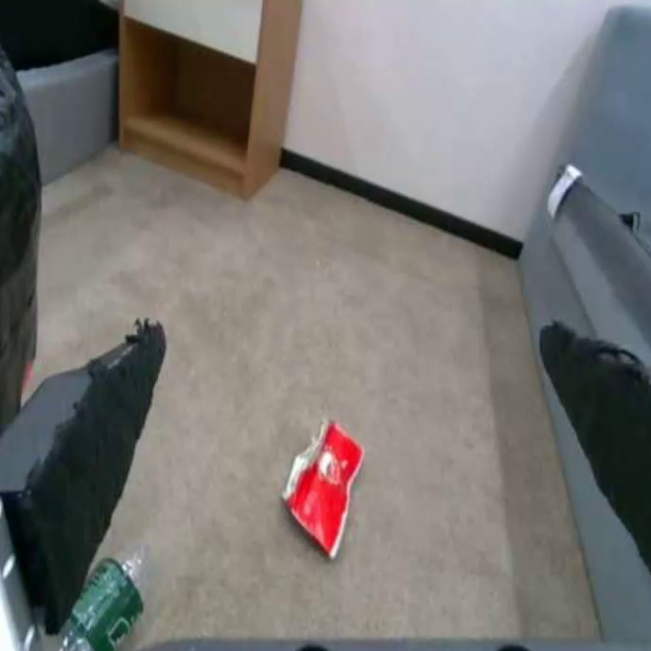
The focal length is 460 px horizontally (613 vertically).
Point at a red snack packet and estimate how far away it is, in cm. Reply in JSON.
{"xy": [325, 469], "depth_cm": 62.7}
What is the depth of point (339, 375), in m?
0.852
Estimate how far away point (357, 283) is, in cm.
111.6
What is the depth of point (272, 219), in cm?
125.6
